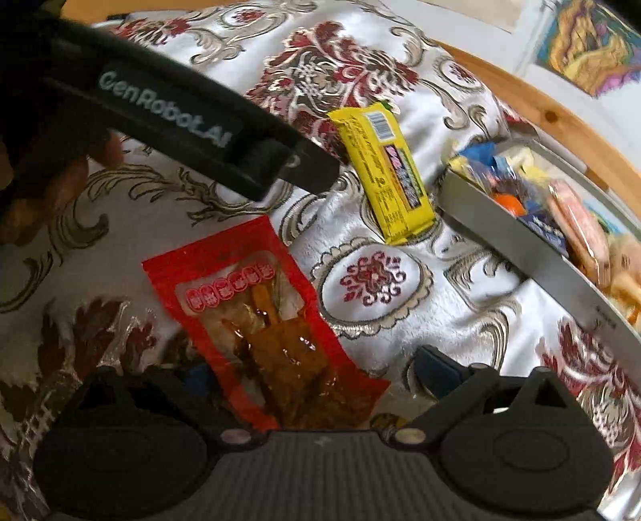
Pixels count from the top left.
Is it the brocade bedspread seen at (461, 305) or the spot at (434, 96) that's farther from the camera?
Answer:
the spot at (434, 96)
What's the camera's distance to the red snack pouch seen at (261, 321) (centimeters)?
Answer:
about 14.3 cm
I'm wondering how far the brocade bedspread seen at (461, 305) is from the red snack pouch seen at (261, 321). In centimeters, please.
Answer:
about 11.0 cm
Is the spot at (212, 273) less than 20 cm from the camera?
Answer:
yes
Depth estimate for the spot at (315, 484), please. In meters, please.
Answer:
about 0.042 m
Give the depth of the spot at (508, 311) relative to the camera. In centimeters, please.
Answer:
about 15.5 cm
